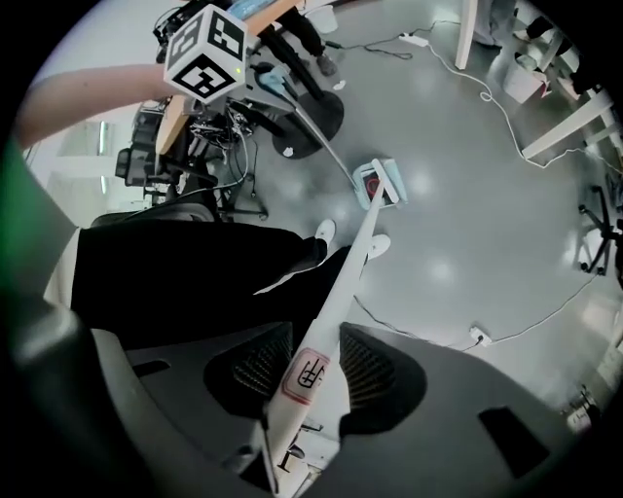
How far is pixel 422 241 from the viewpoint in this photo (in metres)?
0.657

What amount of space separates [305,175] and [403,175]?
1.973ft

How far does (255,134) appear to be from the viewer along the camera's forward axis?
1.094 m

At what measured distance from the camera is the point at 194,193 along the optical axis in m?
0.669

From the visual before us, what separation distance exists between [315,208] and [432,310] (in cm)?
92.4

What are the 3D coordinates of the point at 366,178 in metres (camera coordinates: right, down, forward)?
(0.282, -0.381, 0.721)

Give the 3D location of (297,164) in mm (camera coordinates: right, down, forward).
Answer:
(-116, -588, 937)

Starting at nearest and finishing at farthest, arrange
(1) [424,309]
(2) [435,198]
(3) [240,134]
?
(2) [435,198], (1) [424,309], (3) [240,134]

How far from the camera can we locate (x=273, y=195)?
1065 mm

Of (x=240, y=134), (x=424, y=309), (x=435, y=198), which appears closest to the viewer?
(x=435, y=198)

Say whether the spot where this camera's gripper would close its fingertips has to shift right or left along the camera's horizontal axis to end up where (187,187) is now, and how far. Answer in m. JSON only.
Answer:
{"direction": "left", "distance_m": 0.803}

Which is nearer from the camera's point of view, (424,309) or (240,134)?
(424,309)

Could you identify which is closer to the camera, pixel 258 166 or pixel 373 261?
pixel 373 261

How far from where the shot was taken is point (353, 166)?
771mm

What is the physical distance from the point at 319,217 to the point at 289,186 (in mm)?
333

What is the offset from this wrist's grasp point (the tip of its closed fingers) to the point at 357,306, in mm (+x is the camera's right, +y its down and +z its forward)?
(279, 307, 755)

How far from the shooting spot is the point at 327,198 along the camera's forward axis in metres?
0.870

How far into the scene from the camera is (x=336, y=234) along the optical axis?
34.38 inches

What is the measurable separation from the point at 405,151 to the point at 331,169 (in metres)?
0.437

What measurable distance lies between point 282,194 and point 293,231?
28.8 centimetres

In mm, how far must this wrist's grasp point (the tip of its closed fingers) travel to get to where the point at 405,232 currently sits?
774

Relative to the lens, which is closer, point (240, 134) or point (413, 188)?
point (413, 188)

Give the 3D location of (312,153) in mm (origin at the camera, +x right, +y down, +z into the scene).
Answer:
(-7, -635, 870)

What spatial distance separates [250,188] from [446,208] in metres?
1.390

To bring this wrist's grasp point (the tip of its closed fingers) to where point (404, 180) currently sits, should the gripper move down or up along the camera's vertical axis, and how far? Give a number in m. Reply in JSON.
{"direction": "up", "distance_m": 0.415}

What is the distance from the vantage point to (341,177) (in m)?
0.814

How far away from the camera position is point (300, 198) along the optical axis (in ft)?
3.143
